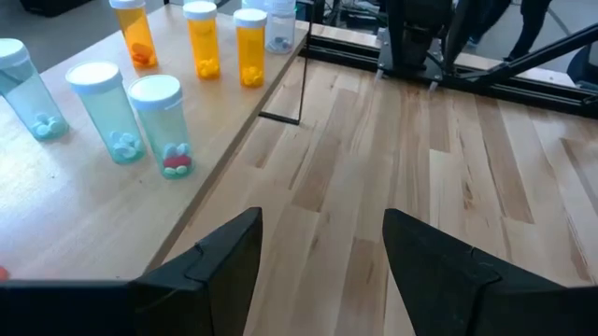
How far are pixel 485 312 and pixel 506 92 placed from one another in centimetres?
64.9

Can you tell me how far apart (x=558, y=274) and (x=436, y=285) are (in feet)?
1.218

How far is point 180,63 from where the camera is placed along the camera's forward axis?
11.68 inches

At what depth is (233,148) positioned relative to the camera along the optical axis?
23.1cm

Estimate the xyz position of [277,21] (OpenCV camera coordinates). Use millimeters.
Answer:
(-24, -155, 312)

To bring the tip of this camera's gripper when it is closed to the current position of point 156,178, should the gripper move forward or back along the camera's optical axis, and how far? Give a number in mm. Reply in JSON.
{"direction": "forward", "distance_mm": 87}

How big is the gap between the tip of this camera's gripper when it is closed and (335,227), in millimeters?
251

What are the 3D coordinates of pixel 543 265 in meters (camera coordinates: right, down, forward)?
(0.275, 0.108, 0.340)

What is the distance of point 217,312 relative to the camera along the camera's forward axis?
0.201ft

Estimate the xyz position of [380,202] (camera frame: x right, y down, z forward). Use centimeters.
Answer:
(10.1, 4.0, 38.5)

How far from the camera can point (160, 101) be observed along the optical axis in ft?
0.508

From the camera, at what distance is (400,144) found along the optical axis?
0.468 meters

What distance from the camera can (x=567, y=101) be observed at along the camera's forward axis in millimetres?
562

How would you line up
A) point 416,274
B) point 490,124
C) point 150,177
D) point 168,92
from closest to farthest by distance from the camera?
point 416,274
point 168,92
point 150,177
point 490,124

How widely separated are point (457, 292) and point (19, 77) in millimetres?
252

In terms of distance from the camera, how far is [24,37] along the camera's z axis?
7.457 ft

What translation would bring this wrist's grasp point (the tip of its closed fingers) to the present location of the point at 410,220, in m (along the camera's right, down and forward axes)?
(0.024, -0.003, -0.016)

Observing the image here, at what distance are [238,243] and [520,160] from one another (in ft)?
1.726

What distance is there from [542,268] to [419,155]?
0.201 metres

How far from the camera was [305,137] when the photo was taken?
0.462 metres

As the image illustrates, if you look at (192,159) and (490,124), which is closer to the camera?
(192,159)

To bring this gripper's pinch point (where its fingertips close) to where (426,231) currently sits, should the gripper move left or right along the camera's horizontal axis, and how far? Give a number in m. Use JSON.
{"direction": "right", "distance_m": 0.026}

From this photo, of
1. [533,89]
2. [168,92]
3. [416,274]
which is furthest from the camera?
[533,89]

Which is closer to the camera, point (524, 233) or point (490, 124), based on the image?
point (524, 233)

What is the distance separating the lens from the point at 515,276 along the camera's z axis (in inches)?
2.45

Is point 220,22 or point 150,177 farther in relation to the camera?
point 220,22

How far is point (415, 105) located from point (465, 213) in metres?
0.234
